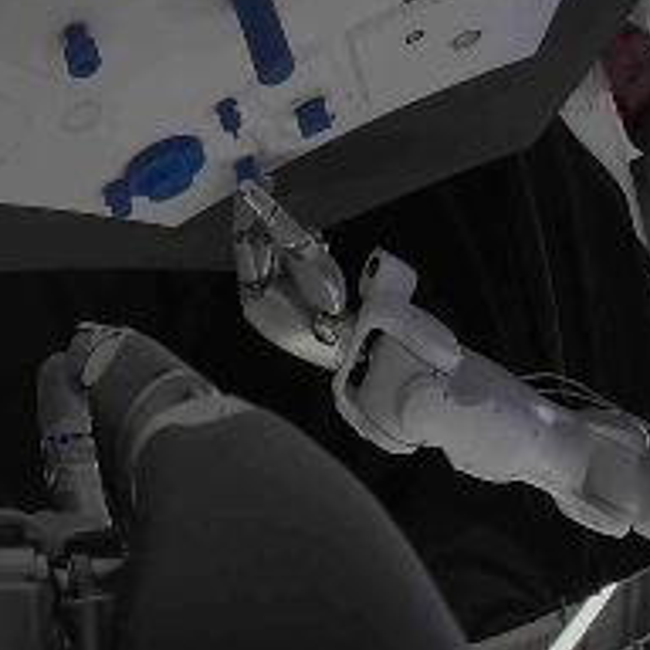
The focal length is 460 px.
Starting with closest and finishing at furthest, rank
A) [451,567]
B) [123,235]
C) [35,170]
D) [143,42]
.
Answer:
[143,42]
[35,170]
[123,235]
[451,567]

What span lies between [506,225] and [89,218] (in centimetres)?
136.0

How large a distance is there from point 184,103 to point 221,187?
175 millimetres

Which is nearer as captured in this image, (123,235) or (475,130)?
(123,235)

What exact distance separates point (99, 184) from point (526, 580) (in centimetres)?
143.6

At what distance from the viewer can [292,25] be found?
0.25 meters

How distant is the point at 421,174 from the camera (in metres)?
0.75

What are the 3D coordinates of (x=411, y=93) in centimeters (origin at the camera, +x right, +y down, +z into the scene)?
(8.1, -16.1, 39.7)

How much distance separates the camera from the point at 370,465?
1.17 meters

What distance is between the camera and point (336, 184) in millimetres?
636

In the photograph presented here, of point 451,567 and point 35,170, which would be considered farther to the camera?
point 451,567

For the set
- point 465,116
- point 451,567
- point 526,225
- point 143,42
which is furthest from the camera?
point 526,225

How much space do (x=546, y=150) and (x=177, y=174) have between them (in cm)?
152.0

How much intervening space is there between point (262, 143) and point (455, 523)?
3.576 ft

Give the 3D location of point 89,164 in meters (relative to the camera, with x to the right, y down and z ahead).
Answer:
(-0.150, -0.094, 0.277)

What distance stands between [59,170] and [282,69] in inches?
6.77

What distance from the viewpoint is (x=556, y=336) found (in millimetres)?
1491

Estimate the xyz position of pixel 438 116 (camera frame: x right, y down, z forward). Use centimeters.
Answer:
(13.0, -18.3, 50.1)

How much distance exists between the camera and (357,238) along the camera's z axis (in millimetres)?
1298

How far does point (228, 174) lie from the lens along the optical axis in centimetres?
42.3

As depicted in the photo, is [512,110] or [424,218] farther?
[424,218]

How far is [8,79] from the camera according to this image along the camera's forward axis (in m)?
0.16

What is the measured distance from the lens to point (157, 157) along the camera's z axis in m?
0.30
